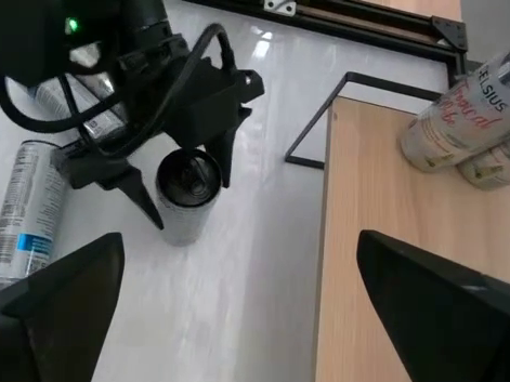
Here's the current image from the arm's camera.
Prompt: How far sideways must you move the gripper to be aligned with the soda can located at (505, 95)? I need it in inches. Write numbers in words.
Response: right: seven inches

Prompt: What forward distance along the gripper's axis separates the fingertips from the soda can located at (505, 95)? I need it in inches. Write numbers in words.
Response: six inches

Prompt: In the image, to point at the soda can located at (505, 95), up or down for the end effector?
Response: up

